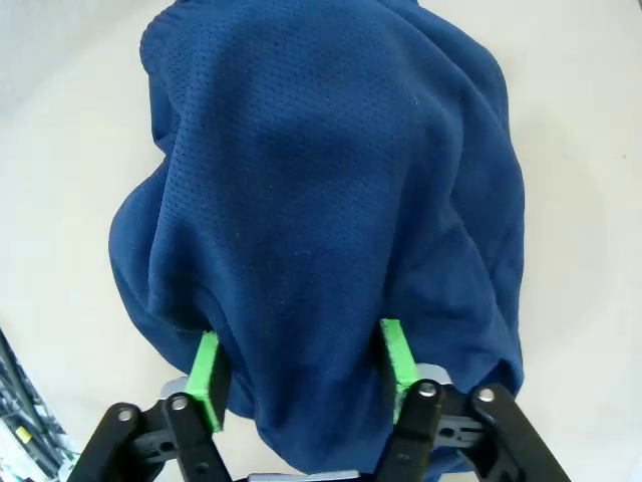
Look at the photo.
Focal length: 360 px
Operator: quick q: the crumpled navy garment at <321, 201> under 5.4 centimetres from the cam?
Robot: No
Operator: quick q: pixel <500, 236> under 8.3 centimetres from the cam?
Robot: No
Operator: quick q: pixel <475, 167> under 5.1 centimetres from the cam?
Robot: No
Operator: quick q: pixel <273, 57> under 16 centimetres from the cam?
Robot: Yes
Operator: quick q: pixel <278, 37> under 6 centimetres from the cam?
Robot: No
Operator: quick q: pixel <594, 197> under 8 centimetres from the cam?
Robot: No
